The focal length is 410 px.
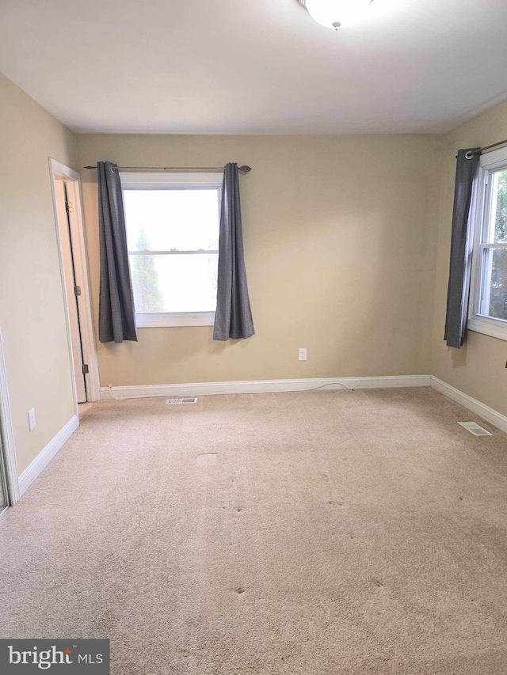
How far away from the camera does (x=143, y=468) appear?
277cm

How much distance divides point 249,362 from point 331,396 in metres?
0.89

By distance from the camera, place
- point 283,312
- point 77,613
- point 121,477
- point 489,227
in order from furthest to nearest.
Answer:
point 283,312 → point 489,227 → point 121,477 → point 77,613

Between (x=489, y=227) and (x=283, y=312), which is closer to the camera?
(x=489, y=227)

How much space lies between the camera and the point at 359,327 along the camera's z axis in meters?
4.21

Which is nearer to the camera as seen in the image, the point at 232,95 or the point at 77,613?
the point at 77,613

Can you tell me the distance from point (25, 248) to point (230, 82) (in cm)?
170

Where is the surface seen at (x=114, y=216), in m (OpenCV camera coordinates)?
(-1.25, -1.09, 3.68)

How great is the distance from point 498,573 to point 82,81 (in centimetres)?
349

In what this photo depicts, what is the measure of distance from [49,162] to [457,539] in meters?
3.59

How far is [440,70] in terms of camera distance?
8.25 feet

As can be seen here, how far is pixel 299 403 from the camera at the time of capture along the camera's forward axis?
3.90 m

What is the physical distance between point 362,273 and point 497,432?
1.85m

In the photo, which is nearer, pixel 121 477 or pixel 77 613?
pixel 77 613

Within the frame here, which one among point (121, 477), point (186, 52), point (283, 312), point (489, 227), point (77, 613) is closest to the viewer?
point (77, 613)

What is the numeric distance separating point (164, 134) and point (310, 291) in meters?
1.99

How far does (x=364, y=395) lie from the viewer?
4.11 m

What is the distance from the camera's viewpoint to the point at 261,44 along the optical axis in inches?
85.0

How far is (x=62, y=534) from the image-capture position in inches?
83.6

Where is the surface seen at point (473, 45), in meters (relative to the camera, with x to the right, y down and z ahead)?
(1.19, -1.59, 2.22)

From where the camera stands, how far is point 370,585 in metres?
1.75

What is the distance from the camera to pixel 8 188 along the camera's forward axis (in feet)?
8.06

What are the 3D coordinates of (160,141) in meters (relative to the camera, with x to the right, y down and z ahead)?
(-0.85, -1.80, 3.75)
